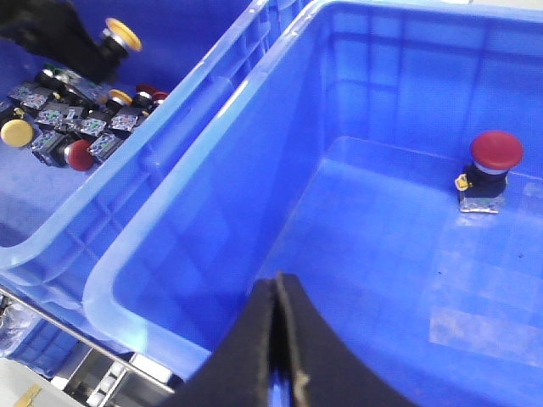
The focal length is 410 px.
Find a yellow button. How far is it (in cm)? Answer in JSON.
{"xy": [15, 133], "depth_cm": 54.0}
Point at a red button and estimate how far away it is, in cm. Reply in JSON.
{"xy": [496, 148], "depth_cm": 32.1}
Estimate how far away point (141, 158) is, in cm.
27.7
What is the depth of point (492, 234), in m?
0.357
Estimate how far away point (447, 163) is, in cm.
40.8
